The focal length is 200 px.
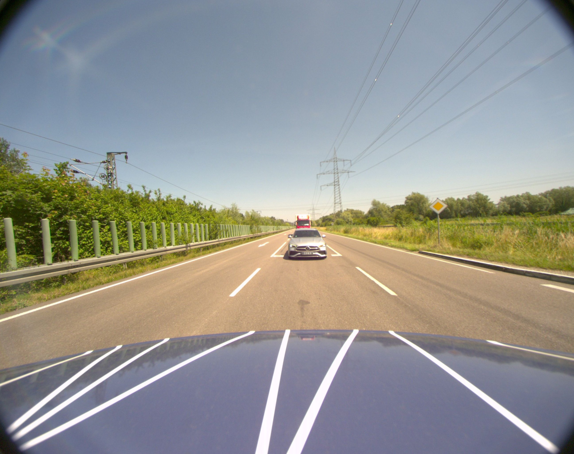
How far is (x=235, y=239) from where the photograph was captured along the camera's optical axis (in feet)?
64.3

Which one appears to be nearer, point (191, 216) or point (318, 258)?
point (318, 258)

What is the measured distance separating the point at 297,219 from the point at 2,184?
29.9 m

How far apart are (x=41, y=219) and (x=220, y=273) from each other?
23.3ft

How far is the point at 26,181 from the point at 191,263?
6.60 m

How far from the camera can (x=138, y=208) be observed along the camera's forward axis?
41.2 feet

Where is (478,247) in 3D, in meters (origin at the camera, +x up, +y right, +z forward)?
(-0.94, 9.63, 10.21)

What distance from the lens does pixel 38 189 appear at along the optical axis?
7.66 metres

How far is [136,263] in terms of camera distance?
783cm

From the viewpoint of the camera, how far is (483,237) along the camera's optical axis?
1104 cm

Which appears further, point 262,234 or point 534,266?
point 262,234

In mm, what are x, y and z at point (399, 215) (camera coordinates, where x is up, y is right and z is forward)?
(2292, 19039, 34505)

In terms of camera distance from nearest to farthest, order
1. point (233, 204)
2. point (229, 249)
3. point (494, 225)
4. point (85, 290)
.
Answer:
point (85, 290)
point (494, 225)
point (229, 249)
point (233, 204)

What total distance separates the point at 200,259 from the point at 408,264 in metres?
10.3

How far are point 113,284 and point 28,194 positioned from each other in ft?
16.8

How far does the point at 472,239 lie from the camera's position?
37.2ft

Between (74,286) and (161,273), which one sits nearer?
(74,286)

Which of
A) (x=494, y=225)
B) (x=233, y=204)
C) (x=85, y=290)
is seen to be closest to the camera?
(x=85, y=290)

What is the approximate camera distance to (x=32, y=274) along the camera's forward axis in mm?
4796

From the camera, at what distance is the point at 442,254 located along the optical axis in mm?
9427

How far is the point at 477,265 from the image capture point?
7217 mm

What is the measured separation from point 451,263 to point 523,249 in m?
3.50

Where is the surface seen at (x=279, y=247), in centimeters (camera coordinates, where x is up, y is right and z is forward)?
(-146, -75, 1671)
